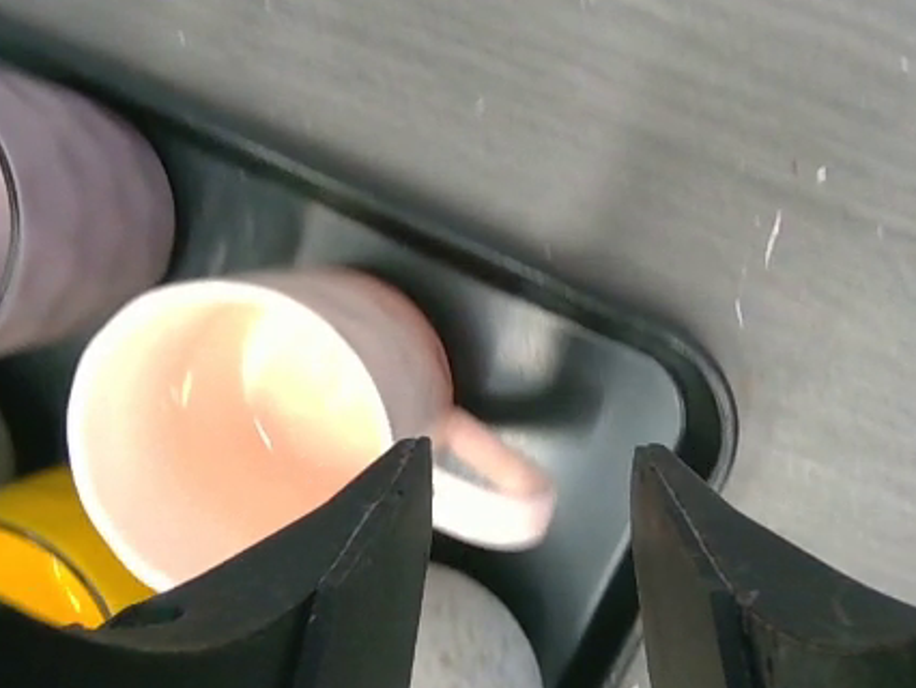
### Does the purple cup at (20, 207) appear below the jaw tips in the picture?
nope

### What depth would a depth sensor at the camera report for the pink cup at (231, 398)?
25.2 centimetres

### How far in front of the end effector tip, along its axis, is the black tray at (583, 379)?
9.7 centimetres

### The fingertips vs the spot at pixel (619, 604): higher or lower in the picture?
higher

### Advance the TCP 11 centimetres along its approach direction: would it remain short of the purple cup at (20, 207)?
nope

